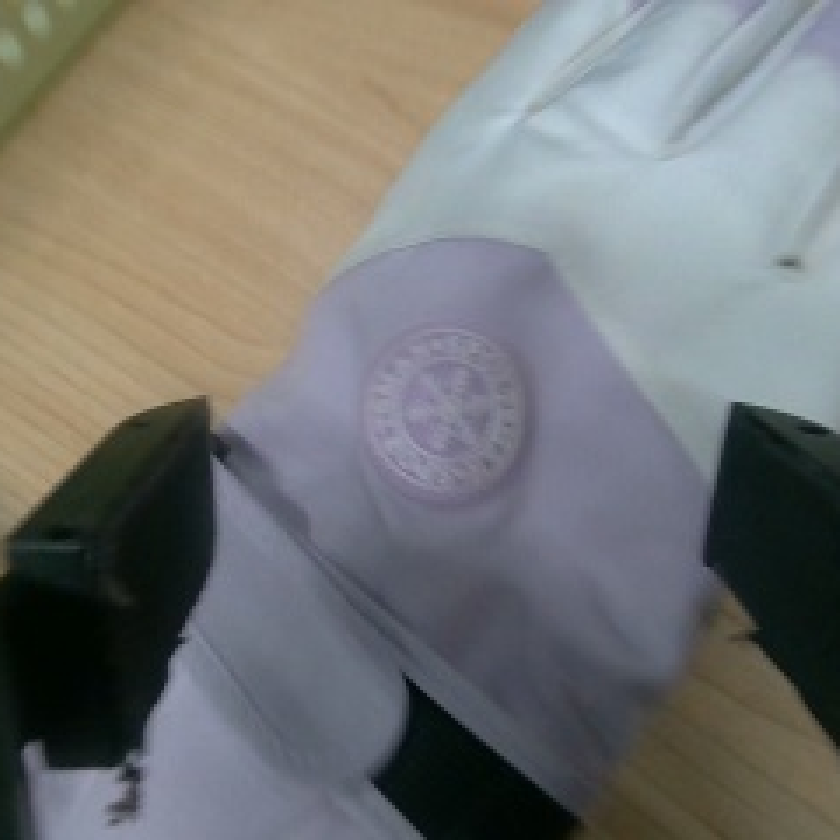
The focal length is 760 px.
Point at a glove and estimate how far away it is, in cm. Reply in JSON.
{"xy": [670, 239], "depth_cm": 11.5}
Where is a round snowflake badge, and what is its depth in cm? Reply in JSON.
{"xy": [446, 393], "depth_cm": 10.8}
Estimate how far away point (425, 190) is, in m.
0.133
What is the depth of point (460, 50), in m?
0.248
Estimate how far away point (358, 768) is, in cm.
9.3
